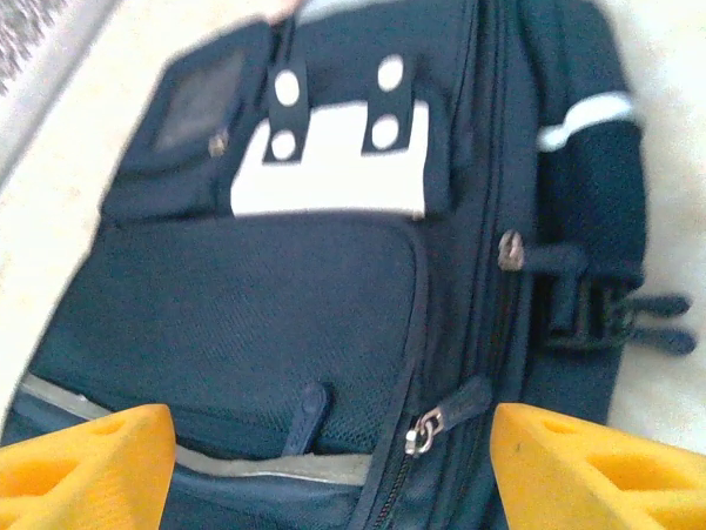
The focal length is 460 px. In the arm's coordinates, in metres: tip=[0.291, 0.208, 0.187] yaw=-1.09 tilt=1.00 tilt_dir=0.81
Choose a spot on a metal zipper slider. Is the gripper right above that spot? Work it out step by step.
Metal zipper slider: pixel (469, 401)
Going straight down, the gripper lands at: (432, 449)
Gap right in the picture ~ 0.011 m
Gap up in the picture ~ 0.016 m
Picture right, in the arm's axes = (cos(yaw), sin(yaw)) = (cos(-1.09), sin(-1.09)) = (0.462, -0.887)
Picture up, in the arm's axes = (-sin(yaw), cos(yaw)) = (0.887, 0.462)
Move = gap right * picture right + gap up * picture up = 0.011 * (0.462, -0.887) + 0.016 * (0.887, 0.462) = (0.019, -0.002) m
New position = tip + move = (0.291, 0.208) + (0.019, -0.002) = (0.310, 0.206) m
Length of the move = sqrt(0.019**2 + (-0.002)**2) = 0.019 m
Lined up (within 0.02 m)? 0.019 < 0.02, so yes
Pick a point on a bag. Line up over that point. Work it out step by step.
Bag: pixel (347, 256)
Going straight down, the gripper lands at: (432, 449)
Gap right in the picture ~ -0.030 m
Gap up in the picture ~ 0.077 m
Picture right, in the arm's axes = (cos(yaw), sin(yaw)) = (cos(-1.09), sin(-1.09)) = (0.462, -0.887)
Picture up, in the arm's axes = (-sin(yaw), cos(yaw)) = (0.887, 0.462)
Move = gap right * picture right + gap up * picture up = -0.030 * (0.462, -0.887) + 0.077 * (0.887, 0.462) = (0.054, 0.062) m
New position = tip + move = (0.291, 0.208) + (0.054, 0.062) = (0.345, 0.270) m
Length of the move = sqrt(0.054**2 + 0.062**2) = 0.082 m
Lined up to begin with (within 0.02 m)? 0.082 >= 0.02, so no
